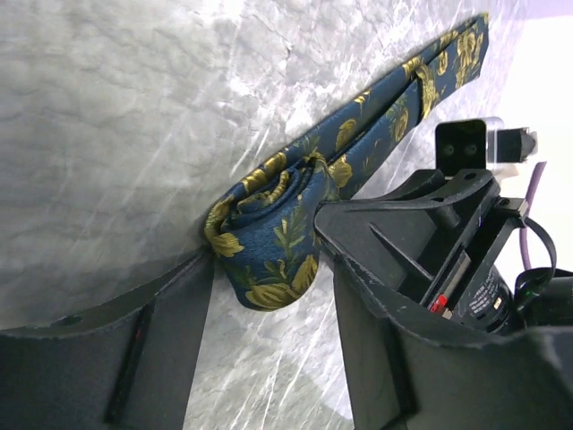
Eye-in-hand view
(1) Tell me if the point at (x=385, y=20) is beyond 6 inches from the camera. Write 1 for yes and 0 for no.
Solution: 1
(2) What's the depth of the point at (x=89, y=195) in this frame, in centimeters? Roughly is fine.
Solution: Estimated at 11 centimeters.
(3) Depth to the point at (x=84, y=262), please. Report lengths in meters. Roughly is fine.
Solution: 0.11 meters or so.
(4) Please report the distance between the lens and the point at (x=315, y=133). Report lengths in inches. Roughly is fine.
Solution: The camera is 7 inches from the point at (x=315, y=133).
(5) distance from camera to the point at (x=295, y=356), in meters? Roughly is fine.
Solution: The point at (x=295, y=356) sits about 0.25 meters away.
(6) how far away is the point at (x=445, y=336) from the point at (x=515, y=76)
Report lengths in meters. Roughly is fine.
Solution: 0.77 meters
